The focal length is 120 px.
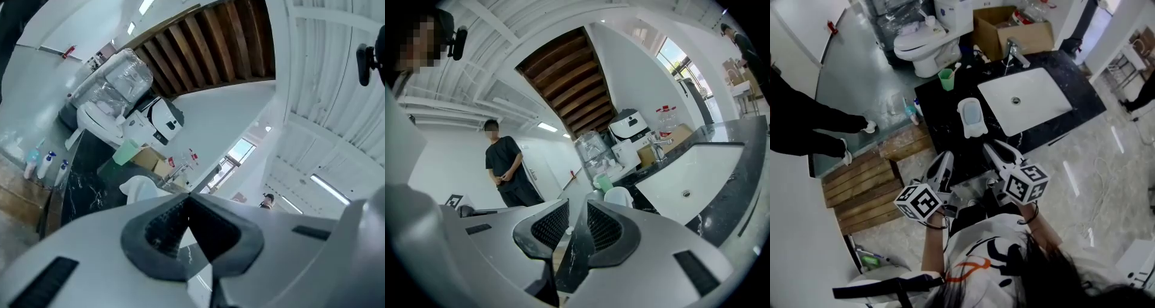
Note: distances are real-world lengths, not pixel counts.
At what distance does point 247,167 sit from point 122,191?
81.95 inches

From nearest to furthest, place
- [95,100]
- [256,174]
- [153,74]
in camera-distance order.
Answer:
[95,100], [153,74], [256,174]

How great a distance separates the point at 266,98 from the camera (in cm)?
145.0

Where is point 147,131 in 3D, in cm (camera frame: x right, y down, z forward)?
(-44.0, -21.1, 108.1)

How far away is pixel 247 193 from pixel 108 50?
10746 millimetres

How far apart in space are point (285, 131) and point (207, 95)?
1.825 meters

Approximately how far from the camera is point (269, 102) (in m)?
1.442

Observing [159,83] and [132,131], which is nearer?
[132,131]

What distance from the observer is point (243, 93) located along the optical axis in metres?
1.648

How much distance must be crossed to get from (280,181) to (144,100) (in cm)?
546.5

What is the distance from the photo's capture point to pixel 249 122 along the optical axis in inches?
56.27

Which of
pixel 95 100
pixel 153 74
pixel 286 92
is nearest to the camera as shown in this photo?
pixel 95 100

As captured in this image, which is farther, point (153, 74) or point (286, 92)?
point (153, 74)

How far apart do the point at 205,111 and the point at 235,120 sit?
0.529 m

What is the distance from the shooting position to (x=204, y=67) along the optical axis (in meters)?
1.619

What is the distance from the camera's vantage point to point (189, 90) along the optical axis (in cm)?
208.4

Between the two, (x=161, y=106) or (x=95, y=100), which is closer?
(x=95, y=100)

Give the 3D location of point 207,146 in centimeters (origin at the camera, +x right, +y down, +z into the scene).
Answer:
(20.3, -9.4, 151.7)

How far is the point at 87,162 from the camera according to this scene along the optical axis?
24.9 cm

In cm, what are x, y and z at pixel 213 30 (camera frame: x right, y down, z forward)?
(29.2, -156.3, 101.1)

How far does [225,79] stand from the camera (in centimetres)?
173.6

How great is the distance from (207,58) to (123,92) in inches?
52.51

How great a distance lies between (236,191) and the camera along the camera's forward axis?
1970 mm
